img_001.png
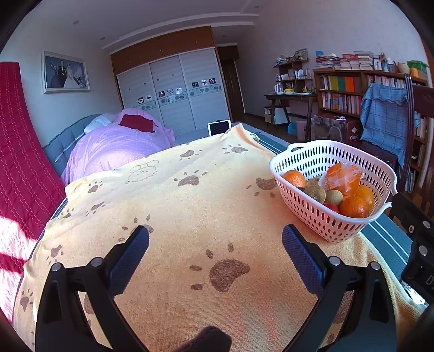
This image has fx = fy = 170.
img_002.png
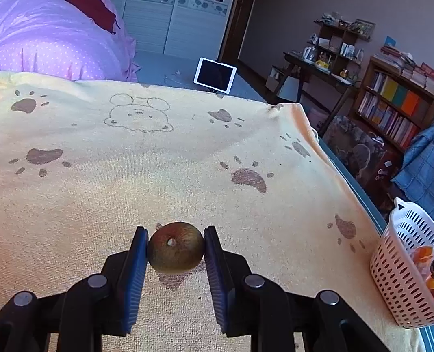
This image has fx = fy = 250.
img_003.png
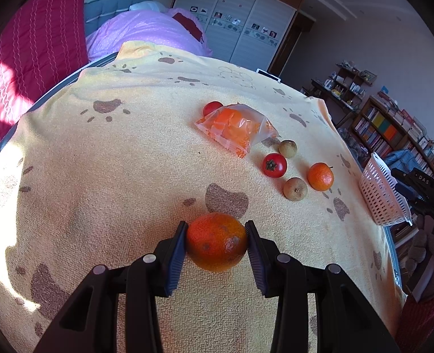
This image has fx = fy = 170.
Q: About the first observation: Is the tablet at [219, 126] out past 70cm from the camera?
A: yes
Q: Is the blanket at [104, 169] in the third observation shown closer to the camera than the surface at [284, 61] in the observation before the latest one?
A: yes
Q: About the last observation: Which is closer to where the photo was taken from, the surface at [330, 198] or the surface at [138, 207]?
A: the surface at [138, 207]
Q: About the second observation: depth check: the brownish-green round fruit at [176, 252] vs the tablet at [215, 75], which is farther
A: the tablet
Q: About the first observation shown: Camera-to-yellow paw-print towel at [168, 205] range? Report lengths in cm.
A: 29.0cm
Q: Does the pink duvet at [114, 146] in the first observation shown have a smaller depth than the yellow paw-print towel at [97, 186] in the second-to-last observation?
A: no
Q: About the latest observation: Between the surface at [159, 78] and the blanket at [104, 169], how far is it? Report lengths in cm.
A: 20.5cm
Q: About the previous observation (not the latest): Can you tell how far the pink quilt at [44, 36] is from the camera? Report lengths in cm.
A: 66.9cm
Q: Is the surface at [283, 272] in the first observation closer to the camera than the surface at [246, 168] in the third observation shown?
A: yes
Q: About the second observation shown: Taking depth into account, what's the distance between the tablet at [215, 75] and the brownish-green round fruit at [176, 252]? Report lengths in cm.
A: 144.4cm
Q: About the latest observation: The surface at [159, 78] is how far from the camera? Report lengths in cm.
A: 25.7cm
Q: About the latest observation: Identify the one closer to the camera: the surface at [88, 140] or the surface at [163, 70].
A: the surface at [88, 140]
